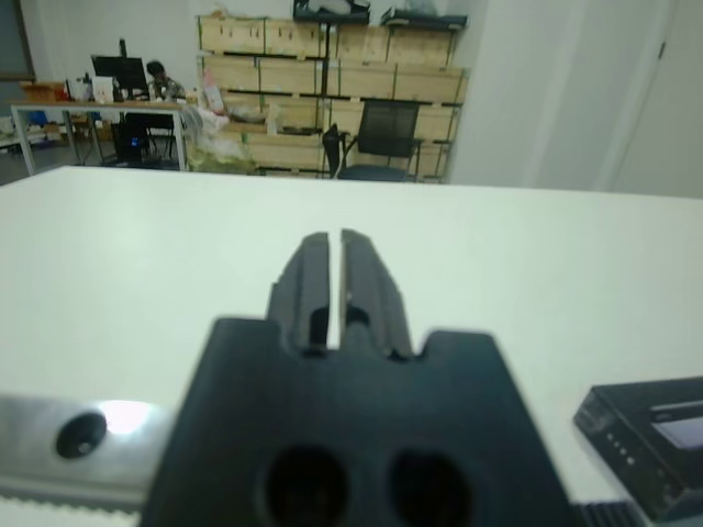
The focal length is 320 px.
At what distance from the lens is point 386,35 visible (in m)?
2.694

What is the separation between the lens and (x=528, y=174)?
2675 millimetres

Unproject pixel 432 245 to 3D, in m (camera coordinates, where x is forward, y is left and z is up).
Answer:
(0.365, -0.112, 0.022)

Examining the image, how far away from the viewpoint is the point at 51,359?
18.7 cm

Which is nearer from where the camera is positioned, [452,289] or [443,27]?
[452,289]

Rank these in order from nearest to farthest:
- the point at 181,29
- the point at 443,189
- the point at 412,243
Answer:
1. the point at 412,243
2. the point at 443,189
3. the point at 181,29

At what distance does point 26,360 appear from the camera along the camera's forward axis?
0.603 ft

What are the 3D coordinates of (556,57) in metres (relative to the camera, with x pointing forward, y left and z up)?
(2.323, -1.630, 1.508)

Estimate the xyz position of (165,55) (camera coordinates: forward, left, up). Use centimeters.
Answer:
(344.7, 178.8, 224.3)

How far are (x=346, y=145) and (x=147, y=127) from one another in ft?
7.783

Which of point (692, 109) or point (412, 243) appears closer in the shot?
point (412, 243)

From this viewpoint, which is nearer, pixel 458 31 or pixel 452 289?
pixel 452 289

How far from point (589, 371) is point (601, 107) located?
10.480ft

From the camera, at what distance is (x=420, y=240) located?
0.378 m

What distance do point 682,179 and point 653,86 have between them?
0.788 m

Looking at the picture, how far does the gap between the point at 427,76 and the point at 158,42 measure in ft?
9.382

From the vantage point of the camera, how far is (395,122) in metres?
2.286

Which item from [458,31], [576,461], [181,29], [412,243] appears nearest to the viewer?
[576,461]

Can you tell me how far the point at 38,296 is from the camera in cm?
24.1

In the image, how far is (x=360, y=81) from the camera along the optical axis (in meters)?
2.597

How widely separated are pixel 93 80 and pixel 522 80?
12.100 ft

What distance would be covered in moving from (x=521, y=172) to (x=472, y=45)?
41.45 inches

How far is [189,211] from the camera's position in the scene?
1.407ft
